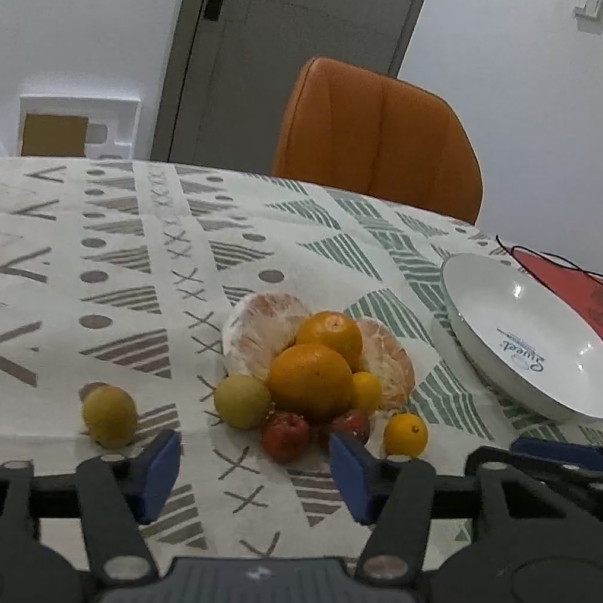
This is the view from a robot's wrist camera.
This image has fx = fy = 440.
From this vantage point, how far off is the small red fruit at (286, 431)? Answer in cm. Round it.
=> approximately 20cm
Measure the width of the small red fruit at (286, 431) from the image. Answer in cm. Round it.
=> approximately 2cm
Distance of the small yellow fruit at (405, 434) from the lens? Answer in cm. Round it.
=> approximately 22cm
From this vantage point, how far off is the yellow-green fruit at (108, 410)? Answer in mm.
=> approximately 181mm
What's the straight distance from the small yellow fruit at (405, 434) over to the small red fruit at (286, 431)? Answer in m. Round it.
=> approximately 0.07m
